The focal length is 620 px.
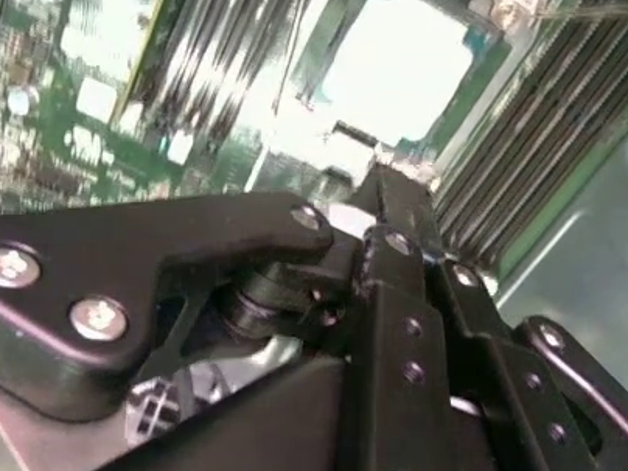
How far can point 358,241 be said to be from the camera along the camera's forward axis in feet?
0.415

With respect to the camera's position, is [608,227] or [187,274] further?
[608,227]

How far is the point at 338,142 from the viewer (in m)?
0.239

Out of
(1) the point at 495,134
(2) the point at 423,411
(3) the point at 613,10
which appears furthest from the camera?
(1) the point at 495,134

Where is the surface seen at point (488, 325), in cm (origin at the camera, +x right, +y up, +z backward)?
(3.2, -1.7, -11.2)

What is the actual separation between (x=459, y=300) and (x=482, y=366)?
2.2 centimetres

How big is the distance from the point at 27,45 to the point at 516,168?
194 millimetres

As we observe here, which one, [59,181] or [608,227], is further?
[59,181]

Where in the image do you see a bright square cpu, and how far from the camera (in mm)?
(398, 59), 218 mm

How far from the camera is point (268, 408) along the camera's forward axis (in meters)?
0.074

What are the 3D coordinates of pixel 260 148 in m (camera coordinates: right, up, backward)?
(-0.021, 0.035, -0.249)

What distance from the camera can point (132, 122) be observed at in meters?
0.226

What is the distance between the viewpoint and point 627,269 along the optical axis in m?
0.202

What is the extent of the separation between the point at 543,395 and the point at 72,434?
65 millimetres

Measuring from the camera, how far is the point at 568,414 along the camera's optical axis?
0.089m

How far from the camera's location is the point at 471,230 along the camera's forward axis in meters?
0.258

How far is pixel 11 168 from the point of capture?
0.265 metres

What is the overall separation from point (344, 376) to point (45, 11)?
8.03 inches
